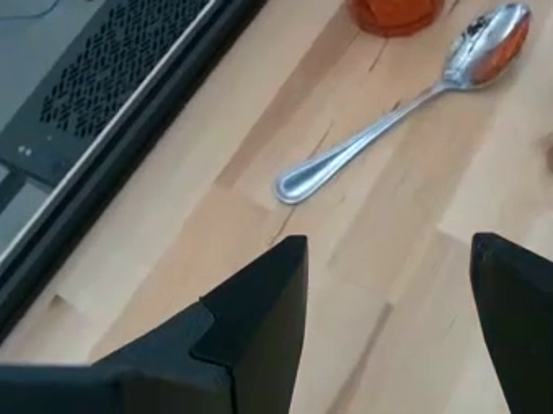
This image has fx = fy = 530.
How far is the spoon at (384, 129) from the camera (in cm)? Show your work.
Physical size ≈ 17.6 cm
Endpoints: (292, 204), (529, 13)
Apparent size = √((529 − 292)² + (204 − 13)²) = 304 px
Distance = focal length × physical size / apparent size = 530 × 17.6 / 304 = 30.7 cm
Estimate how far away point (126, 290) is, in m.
0.302
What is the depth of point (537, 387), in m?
0.079
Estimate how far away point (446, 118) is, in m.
0.315
